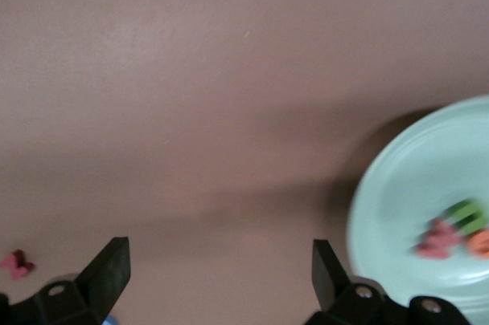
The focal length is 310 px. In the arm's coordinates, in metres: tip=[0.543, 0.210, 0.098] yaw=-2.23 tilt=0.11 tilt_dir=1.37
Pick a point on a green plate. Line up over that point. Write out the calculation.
Green plate: at (419, 205)
Where the gripper would land: (242, 182)
Gap right in the image ~ 0.146 m
Gap up in the image ~ -0.015 m
Image right, in the arm's axes = (cos(yaw), sin(yaw)) = (cos(-2.23), sin(-2.23)) = (-0.612, -0.790)
Image up, in the arm's axes = (-sin(yaw), cos(yaw)) = (0.790, -0.612)
Move = gap right * image right + gap up * image up = 0.146 * (-0.612, -0.790) + (-0.015) * (0.790, -0.612) = (-0.101, -0.106) m
Goal = tip + move = (0.543, 0.210) + (-0.101, -0.106) = (0.442, 0.104) m
Length of the move = sqrt((-0.101)**2 + (-0.106)**2) = 0.146 m
Lined up to begin with (within 0.02 m)? 0.146 >= 0.02, so no
